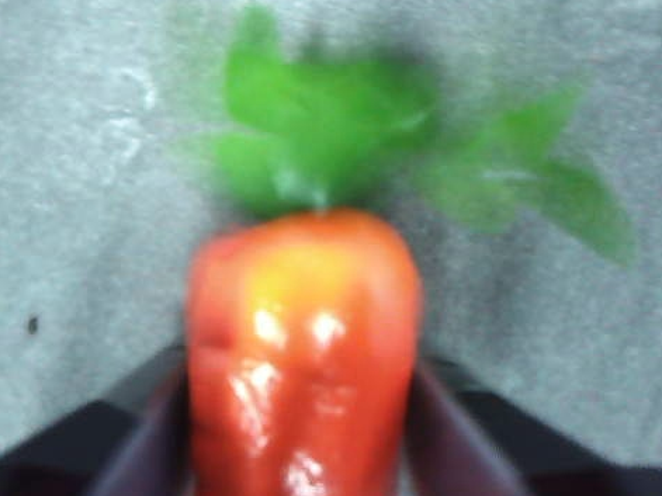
**Question:** What is the distance between point (x=132, y=145) and the carrot at pixel (x=304, y=292), measured point to point? In inches, please. Digits only.
**Answer:** 2.7

**Question:** How far is point (x=65, y=297) from point (x=526, y=444)? In inches, please. Digits only.
**Answer:** 3.9

**Question:** Could you estimate how far point (x=278, y=103) is from the camera? In inches, please. Digits only.
**Answer:** 4.9

**Question:** Give the range difference of point (x=217, y=90) relative to the carrot at pixel (x=304, y=292). In inches, please. Digits only.
**Answer:** 1.8

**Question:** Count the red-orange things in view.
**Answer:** There is one red-orange thing in view.

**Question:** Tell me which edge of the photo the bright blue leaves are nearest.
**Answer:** The leaves are green, not blue, and they are nearest the top edge.

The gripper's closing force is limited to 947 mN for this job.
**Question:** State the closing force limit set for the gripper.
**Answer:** 947 mN

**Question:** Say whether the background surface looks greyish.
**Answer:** Yes, it looks greyish.

